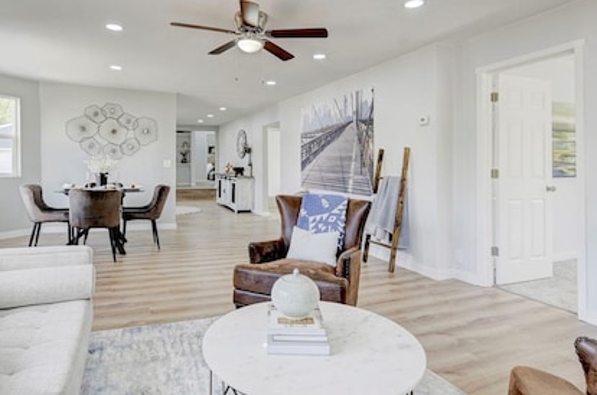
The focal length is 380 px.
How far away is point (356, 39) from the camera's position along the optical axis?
3.68 m

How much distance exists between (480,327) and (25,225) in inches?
249

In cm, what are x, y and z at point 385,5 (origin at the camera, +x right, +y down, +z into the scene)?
(67, -151, 288)

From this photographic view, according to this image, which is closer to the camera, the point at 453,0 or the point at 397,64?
the point at 453,0

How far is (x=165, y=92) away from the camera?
6310mm

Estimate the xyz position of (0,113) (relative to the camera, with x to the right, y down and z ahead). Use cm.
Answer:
(-447, -127, 519)

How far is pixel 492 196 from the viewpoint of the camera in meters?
3.91

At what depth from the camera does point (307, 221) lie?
9.78ft

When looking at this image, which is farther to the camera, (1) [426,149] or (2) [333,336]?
(1) [426,149]

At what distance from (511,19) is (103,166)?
5.08 m

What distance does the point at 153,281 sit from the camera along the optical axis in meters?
3.69

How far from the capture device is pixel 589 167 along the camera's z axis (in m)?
3.02

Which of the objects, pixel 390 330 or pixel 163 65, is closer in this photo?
pixel 390 330

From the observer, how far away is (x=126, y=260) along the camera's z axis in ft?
14.6

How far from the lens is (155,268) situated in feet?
13.5

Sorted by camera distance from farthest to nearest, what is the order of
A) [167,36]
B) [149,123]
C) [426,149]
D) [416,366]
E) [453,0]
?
1. [149,123]
2. [426,149]
3. [167,36]
4. [453,0]
5. [416,366]

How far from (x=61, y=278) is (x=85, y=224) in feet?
8.52

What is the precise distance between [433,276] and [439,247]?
30cm

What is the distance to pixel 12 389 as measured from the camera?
1.18 m

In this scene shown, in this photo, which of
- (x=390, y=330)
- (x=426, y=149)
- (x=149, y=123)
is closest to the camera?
(x=390, y=330)

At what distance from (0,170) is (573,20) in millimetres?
7123

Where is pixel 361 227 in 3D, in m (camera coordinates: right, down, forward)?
(0.45, 0.20, 2.88)

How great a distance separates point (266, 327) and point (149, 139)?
18.1 feet
